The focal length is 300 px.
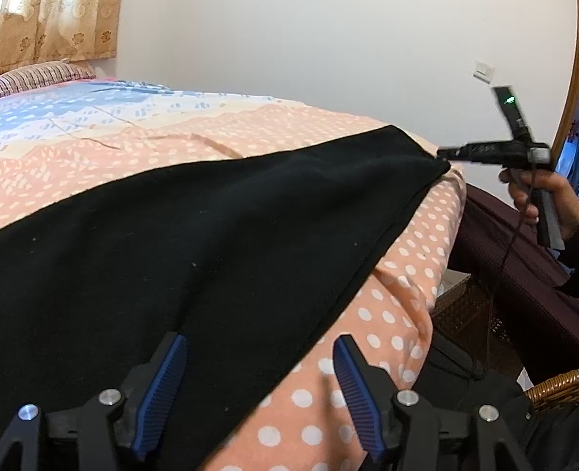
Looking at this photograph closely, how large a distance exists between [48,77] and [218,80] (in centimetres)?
100.3

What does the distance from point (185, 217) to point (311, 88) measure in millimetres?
1414

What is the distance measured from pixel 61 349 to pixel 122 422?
5.6cm

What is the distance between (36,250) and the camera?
11.0cm

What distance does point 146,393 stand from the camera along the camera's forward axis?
7.1 centimetres

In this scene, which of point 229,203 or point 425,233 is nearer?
point 229,203

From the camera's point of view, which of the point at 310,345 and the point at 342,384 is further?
the point at 310,345

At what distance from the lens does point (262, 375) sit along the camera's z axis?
119 millimetres

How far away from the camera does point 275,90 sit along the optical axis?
1468mm

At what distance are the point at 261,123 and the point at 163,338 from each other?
426mm

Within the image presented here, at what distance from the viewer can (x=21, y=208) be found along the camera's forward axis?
0.156 meters

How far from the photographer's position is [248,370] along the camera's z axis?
0.118 meters

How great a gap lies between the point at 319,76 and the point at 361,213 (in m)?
1.324

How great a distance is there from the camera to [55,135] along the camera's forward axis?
0.327m

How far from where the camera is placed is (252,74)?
58.55 inches

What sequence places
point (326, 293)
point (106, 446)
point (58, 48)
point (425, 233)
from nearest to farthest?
point (106, 446)
point (326, 293)
point (425, 233)
point (58, 48)

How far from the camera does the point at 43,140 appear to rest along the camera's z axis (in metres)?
0.302

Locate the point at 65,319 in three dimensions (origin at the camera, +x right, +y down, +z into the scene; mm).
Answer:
(-95, 34, 96)

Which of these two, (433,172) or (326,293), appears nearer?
(326,293)

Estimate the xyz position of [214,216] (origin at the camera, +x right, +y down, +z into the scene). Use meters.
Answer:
(-0.046, -0.012, 0.180)

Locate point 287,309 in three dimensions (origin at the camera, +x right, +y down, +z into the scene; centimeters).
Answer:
(-0.1, 3.8, 15.1)

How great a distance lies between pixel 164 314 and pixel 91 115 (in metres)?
0.526

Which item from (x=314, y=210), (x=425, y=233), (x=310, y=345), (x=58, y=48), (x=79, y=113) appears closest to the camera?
(x=310, y=345)
